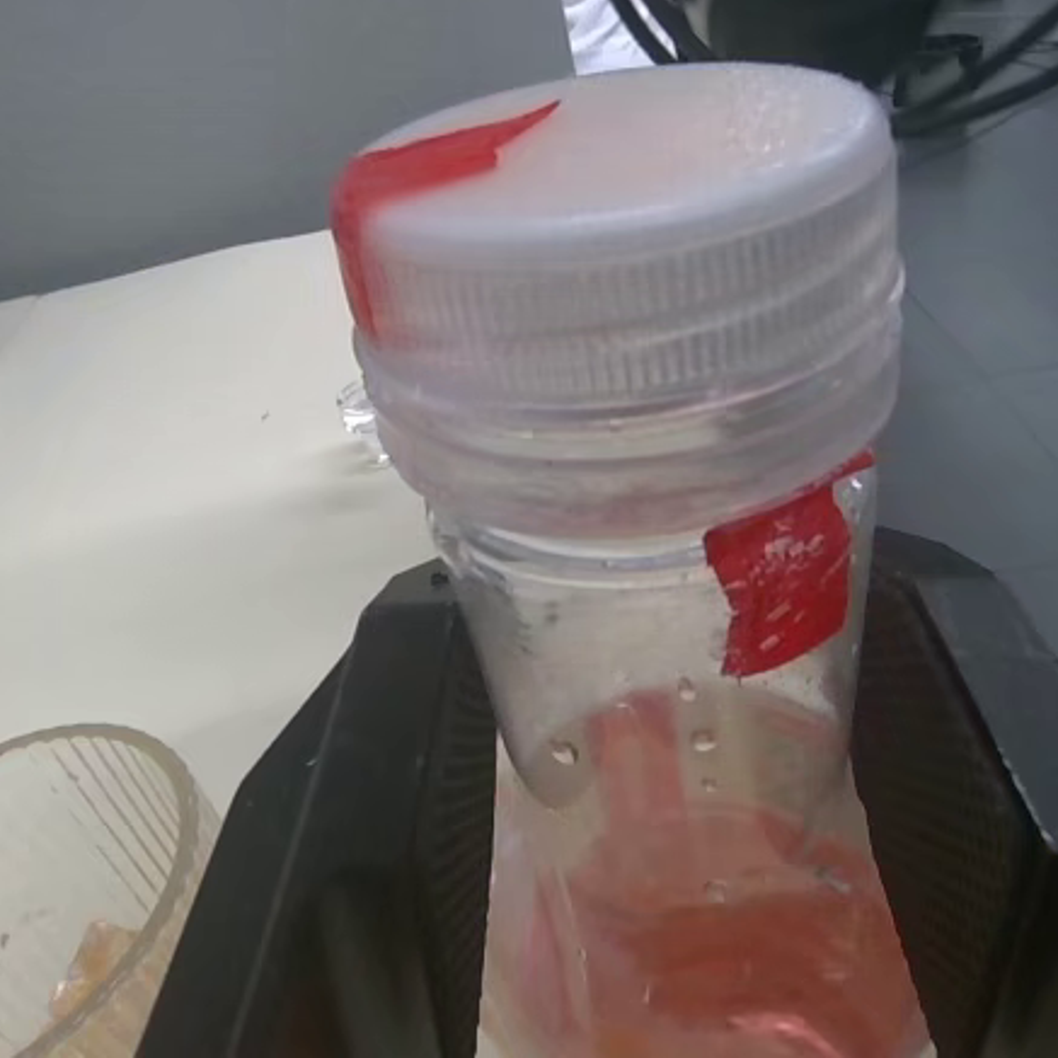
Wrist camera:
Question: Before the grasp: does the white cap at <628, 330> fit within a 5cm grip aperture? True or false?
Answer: True

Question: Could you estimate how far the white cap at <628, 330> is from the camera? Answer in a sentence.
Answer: I'd say 5cm.

